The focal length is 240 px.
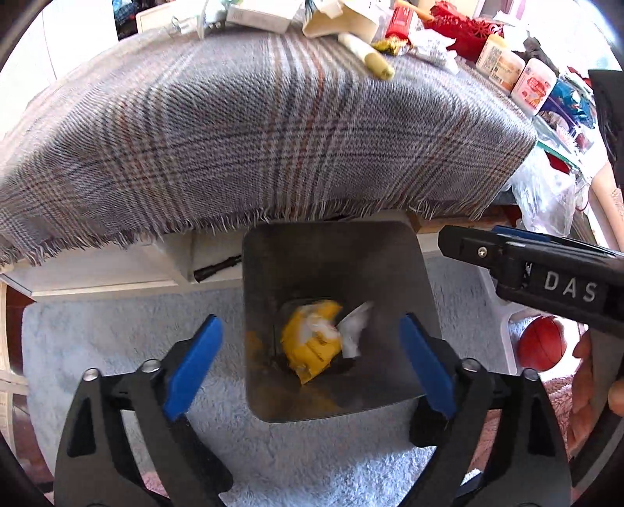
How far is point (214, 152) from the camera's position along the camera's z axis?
14.4 cm

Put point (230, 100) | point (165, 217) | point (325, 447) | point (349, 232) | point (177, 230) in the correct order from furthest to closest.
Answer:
point (325, 447)
point (349, 232)
point (177, 230)
point (165, 217)
point (230, 100)

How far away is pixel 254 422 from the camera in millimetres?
335

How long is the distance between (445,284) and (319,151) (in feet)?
1.546

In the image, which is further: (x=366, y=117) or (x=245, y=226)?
(x=245, y=226)

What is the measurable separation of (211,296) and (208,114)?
363mm

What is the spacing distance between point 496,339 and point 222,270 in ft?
2.132

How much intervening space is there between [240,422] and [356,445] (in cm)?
21.4

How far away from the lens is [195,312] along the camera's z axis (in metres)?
0.399

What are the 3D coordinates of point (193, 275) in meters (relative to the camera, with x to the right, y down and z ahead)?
(-0.211, 0.043, 0.387)

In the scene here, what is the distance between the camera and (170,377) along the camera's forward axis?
6.7 cm

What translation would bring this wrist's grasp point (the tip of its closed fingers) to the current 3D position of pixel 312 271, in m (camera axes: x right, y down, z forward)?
(0.001, -0.015, 0.099)

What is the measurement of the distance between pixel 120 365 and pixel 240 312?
0.296m

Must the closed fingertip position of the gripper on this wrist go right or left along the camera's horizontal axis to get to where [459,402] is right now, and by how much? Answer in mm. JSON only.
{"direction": "right", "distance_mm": 45}

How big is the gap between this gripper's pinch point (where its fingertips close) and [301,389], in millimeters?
99

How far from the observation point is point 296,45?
14.4cm

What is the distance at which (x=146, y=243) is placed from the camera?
248mm

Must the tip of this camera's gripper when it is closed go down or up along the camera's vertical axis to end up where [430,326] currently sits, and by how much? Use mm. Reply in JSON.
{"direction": "down", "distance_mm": 42}

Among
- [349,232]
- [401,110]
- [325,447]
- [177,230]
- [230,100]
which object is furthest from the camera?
[325,447]

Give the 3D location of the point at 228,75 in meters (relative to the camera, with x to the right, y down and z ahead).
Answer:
(-0.049, -0.102, 0.106)

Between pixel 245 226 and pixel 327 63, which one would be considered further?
pixel 245 226

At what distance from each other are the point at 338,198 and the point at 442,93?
139 millimetres

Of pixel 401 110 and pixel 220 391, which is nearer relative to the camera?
pixel 401 110

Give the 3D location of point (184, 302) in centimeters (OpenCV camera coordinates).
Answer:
(-24.2, 9.7, 40.1)

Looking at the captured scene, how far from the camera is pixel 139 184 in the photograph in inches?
5.71

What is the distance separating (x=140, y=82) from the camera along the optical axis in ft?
0.341

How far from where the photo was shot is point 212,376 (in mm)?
361
